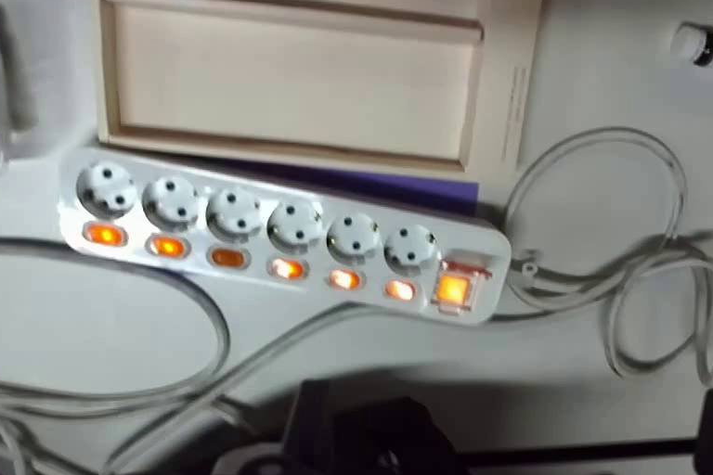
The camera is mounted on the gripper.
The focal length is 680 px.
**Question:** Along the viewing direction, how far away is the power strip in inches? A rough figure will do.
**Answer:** 19 in

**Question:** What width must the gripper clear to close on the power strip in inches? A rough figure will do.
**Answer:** 3 in

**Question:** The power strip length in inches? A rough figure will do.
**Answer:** 12 in

